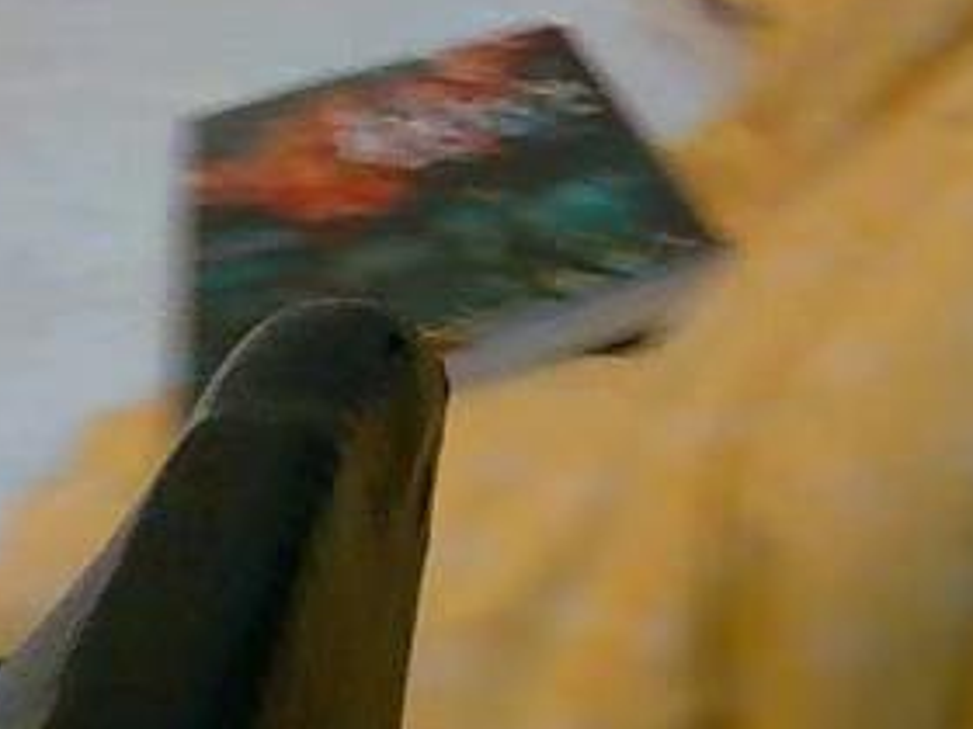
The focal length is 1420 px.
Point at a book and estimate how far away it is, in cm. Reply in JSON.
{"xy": [429, 185], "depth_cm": 42.7}
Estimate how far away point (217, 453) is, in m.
0.077
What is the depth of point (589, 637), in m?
0.276
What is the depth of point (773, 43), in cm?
39.0
